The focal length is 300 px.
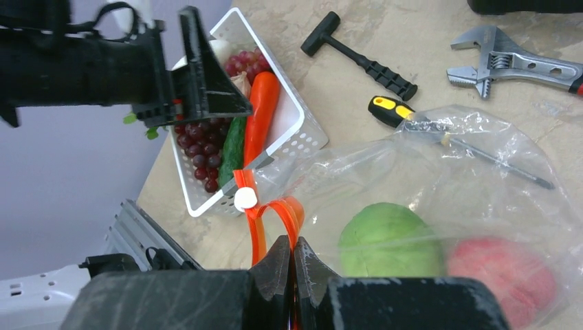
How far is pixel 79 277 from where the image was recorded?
1.167ft

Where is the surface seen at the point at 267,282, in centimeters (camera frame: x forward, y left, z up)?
(8.1, 0.8, -3.1)

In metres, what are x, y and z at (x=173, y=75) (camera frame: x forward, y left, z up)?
(0.287, 0.119, 0.090)

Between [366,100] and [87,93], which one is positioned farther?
[366,100]

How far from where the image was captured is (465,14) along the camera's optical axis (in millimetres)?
358

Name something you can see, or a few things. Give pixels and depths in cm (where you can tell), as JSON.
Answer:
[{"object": "pale-green cabbage", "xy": [391, 240]}, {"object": "white slider", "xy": [245, 198]}, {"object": "black-handled hammer", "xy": [361, 58], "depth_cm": 40.8}, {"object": "silver adjustable wrench", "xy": [511, 65], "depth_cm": 30.6}]

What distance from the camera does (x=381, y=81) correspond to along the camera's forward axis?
0.385 m

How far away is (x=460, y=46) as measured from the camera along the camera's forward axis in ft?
1.128

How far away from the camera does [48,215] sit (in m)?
0.567

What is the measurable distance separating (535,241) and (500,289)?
0.067 m

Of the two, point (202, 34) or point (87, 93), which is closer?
point (87, 93)

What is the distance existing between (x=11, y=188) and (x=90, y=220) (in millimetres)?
147

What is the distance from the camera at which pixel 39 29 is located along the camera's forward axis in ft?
0.700

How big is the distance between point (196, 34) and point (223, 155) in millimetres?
216

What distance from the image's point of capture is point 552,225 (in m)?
0.259

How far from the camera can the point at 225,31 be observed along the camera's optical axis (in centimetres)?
50.8

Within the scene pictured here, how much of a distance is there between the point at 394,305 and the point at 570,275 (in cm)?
31.2
